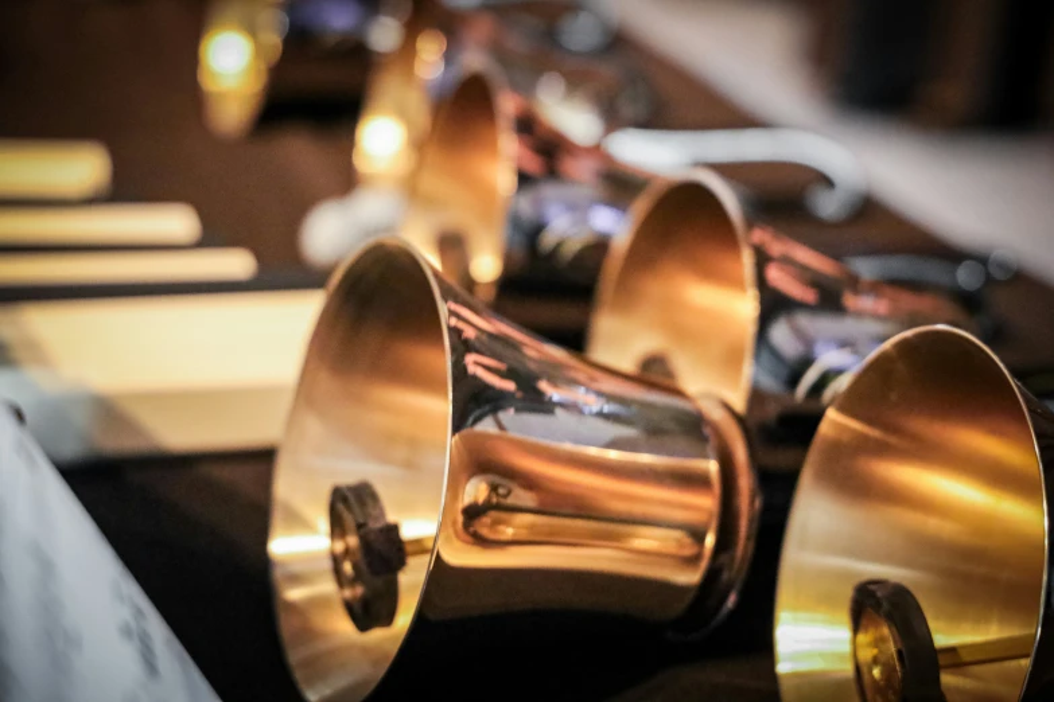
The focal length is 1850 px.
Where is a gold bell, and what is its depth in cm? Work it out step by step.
Location: (486, 482)
Opposite edges: (280, 457), (757, 510)
Size in pixels = √((757 − 280)² + (510 − 457)²) = 480 px
Physical size ≈ 11.5 cm
Depth = focal length × physical size ÷ size in pixels = 1850 × 11.5 ÷ 480 = 44.3 cm
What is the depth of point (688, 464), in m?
0.44
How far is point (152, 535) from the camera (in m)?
0.49
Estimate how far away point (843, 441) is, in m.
0.43
